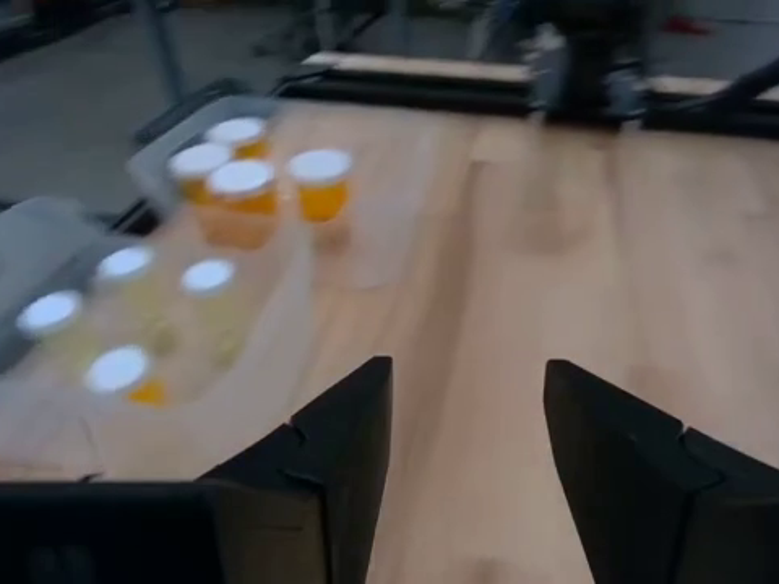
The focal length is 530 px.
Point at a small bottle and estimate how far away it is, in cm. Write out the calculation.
Location: (241, 132)
Edge pixels: (205, 137), (266, 137)
Size in pixels = 266 − 205 = 61 px
Physical size ≈ 4.8 cm
Distance = focal length × physical size / size in pixels = 530 × 4.8 / 61 = 41.7 cm
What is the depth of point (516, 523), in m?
0.26
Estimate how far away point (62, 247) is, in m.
0.34
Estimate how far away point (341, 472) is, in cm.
6.5
